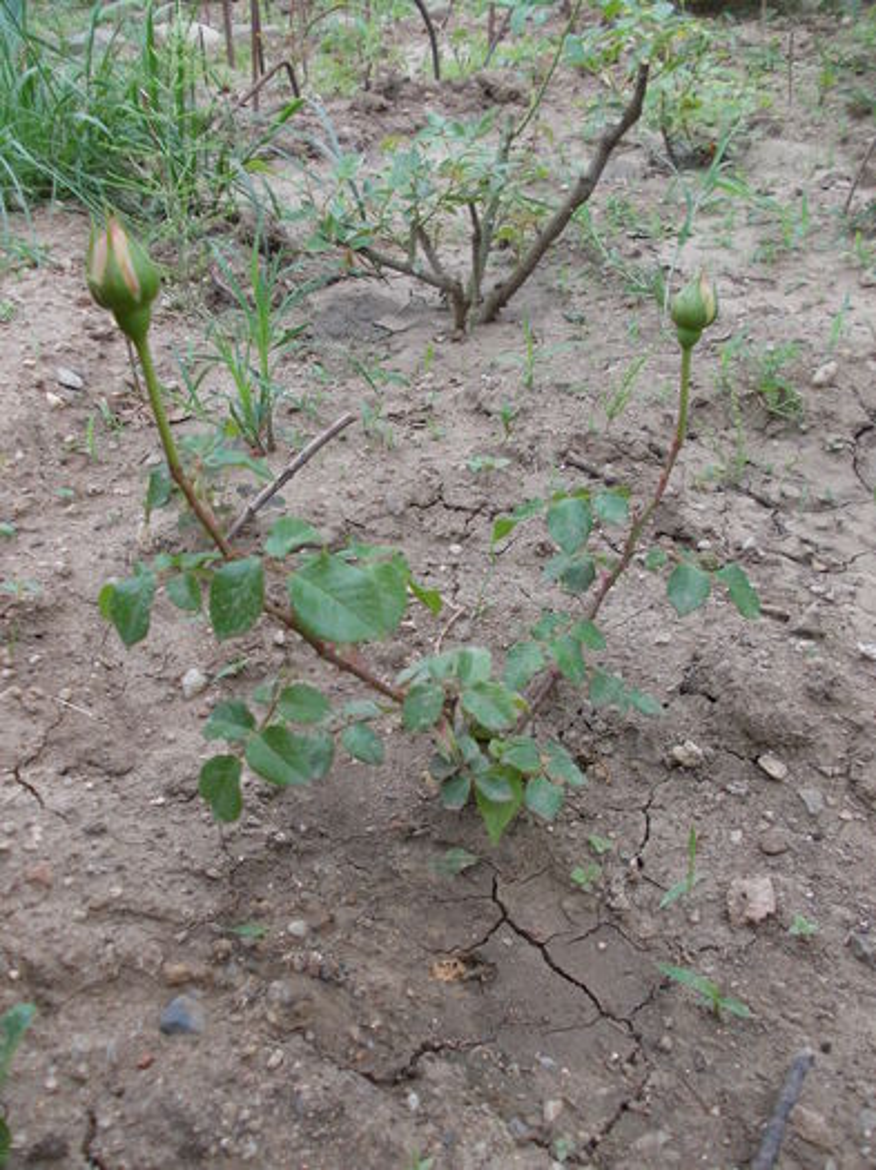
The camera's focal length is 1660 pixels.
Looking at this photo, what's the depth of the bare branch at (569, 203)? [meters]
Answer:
1.051 m.
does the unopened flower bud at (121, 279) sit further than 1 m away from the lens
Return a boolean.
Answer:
False
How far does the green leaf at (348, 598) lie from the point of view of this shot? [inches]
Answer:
24.0 in.
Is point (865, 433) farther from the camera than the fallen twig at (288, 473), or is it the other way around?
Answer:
Point (865, 433).
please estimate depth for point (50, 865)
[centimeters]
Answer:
72.9 cm.
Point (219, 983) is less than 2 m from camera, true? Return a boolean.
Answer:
True
